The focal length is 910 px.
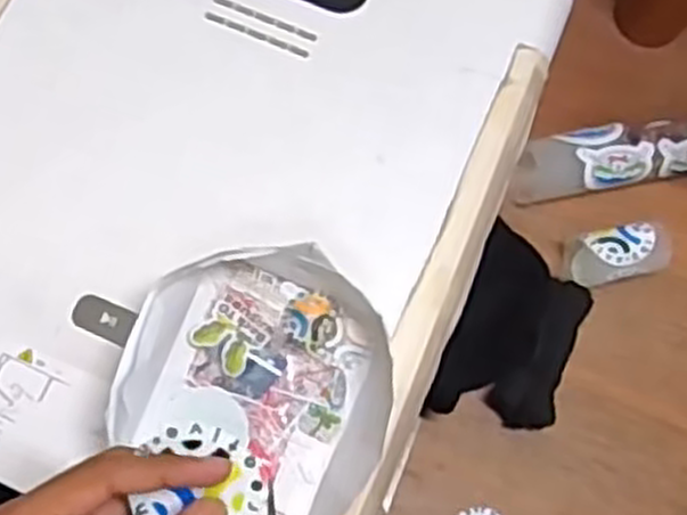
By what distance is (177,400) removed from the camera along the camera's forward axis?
56.1cm

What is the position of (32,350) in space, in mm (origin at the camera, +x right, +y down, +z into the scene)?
(-202, 60, 566)

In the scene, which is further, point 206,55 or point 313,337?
point 206,55

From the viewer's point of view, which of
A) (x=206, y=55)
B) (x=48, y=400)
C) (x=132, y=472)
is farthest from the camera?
(x=206, y=55)

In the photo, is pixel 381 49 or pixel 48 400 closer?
pixel 48 400

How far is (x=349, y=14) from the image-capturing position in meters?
0.684

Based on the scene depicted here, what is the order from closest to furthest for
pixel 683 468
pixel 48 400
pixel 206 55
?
pixel 48 400
pixel 206 55
pixel 683 468

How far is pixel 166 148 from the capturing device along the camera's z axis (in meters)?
0.627

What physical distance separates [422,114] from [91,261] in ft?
0.840

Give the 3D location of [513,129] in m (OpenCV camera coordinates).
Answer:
(0.119, -0.092, 0.678)

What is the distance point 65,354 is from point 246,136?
0.651ft

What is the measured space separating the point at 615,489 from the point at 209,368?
1.244 feet

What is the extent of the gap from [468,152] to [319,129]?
0.346 ft

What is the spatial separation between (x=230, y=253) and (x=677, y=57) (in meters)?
0.591

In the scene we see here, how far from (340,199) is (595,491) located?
0.336 m

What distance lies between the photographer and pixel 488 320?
76.1cm

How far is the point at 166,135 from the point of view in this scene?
63.0 centimetres

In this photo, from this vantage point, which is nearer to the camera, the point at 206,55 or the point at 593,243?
the point at 206,55

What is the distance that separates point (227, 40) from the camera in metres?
0.663

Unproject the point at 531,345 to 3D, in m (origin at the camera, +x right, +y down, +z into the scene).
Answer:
(0.150, 0.072, 0.769)

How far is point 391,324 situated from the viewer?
605mm

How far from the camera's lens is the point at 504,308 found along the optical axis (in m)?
0.765

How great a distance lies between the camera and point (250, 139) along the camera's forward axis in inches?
25.11
